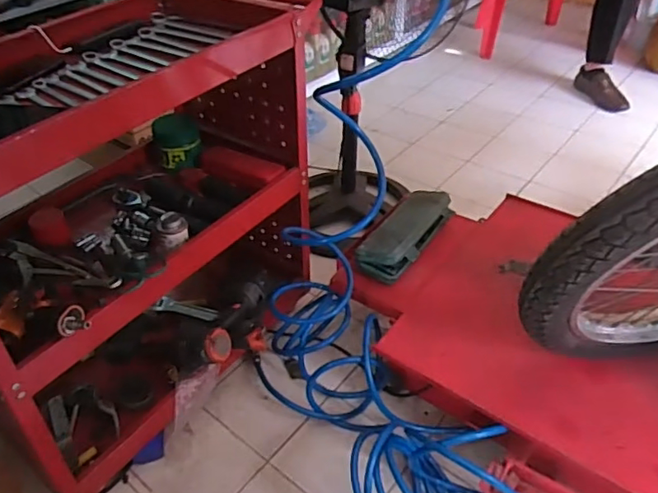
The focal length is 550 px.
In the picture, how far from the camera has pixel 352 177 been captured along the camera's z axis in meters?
1.628

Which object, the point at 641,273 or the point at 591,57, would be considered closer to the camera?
the point at 641,273

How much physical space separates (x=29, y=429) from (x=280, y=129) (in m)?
0.707

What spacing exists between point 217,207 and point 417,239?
1.388ft

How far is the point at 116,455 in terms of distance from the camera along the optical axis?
99.0 centimetres

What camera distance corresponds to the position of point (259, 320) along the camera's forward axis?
1.160 metres

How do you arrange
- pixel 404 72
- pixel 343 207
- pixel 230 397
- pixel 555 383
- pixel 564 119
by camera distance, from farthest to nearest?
pixel 404 72 > pixel 564 119 > pixel 343 207 > pixel 230 397 > pixel 555 383

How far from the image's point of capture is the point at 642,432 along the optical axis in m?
0.939

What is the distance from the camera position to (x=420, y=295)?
1.158m

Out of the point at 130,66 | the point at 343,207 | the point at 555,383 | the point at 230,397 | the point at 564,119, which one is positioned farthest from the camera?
the point at 564,119

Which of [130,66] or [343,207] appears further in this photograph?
[343,207]

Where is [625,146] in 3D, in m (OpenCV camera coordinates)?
(1.001, -0.346, 2.045)

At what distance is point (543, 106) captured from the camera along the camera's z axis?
2312 mm

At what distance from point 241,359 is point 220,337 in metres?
0.246

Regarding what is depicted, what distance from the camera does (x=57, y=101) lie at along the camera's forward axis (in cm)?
77.9

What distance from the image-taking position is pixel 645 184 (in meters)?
0.660

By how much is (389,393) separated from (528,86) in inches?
69.34

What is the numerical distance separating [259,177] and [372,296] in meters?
0.339

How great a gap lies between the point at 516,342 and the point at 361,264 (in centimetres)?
32.6

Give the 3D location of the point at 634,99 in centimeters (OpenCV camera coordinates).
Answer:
(116.3, -57.5, 230.2)

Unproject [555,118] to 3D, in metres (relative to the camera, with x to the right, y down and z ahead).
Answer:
(0.850, -0.495, 2.237)

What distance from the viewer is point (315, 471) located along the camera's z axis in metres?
1.064

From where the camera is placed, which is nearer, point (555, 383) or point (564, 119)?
point (555, 383)
